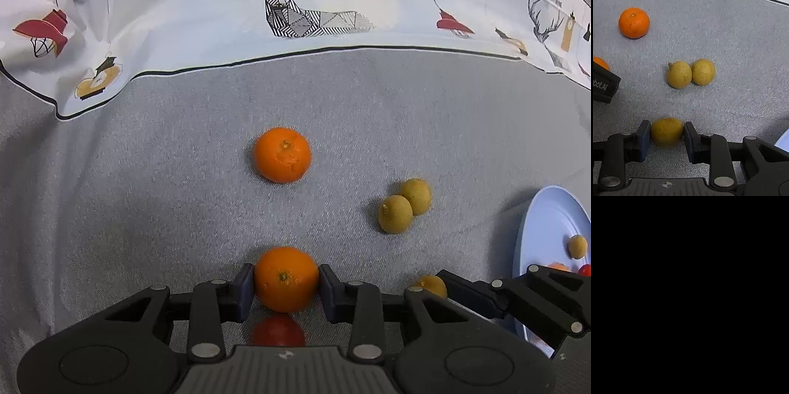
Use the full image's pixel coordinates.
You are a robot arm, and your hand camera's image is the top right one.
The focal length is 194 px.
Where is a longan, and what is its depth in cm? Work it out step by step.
Pixel: (667, 132)
Edges: (667, 118), (667, 148)
Apparent span = 148 - 118 = 30 px
Actual span ~ 2.3 cm
Distance = focal length * actual span / apparent span = 194 * 2.3 / 30 = 14.9 cm
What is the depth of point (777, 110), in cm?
18.0
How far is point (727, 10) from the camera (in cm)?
25.6
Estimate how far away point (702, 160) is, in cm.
9.9
